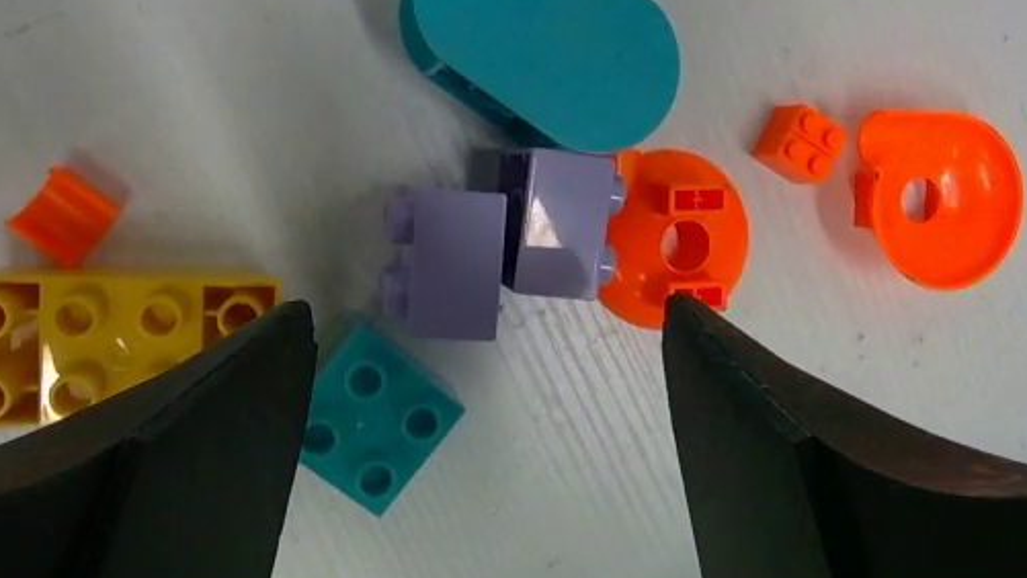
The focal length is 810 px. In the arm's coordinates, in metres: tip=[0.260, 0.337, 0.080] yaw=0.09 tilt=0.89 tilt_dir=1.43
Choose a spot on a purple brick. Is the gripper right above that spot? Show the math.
Purple brick: pixel (441, 287)
Spot straight below the gripper: (464, 302)
Offset right in the image ≈ -0.005 m
Offset up in the image ≈ 0.002 m
Image right, in the arm's axes = (cos(yaw), sin(yaw)) = (cos(0.09), sin(0.09)) = (0.996, 0.090)
Image up, in the arm's axes = (-sin(yaw), cos(yaw)) = (-0.090, 0.996)
Move = offset right · image right + offset up · image up = -0.005 · (0.996, 0.090) + 0.002 · (-0.090, 0.996) = (-0.005, 0.002) m
Target = tip + move = (0.260, 0.337) + (-0.005, 0.002) = (0.255, 0.339) m
Length of the move = √((-0.005)² + 0.002²) = 0.005 m
Lined up (within 0.02 m)? 0.005 < 0.02, so yes
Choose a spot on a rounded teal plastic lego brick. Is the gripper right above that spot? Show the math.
Rounded teal plastic lego brick: pixel (538, 31)
Spot straight below the gripper: (464, 302)
Offset right in the image ≈ 0.016 m
Offset up in the image ≈ 0.056 m
Image right, in the arm's axes = (cos(yaw), sin(yaw)) = (cos(0.09), sin(0.09)) = (0.996, 0.090)
Image up, in the arm's axes = (-sin(yaw), cos(yaw)) = (-0.090, 0.996)
Move = offset right · image right + offset up · image up = 0.016 · (0.996, 0.090) + 0.056 · (-0.090, 0.996) = (0.011, 0.057) m
Target = tip + move = (0.260, 0.337) + (0.011, 0.057) = (0.271, 0.394) m
Length of the move = √(0.011² + 0.057²) = 0.058 m
Lined up (within 0.02 m)? 0.058 ≥ 0.02, so no
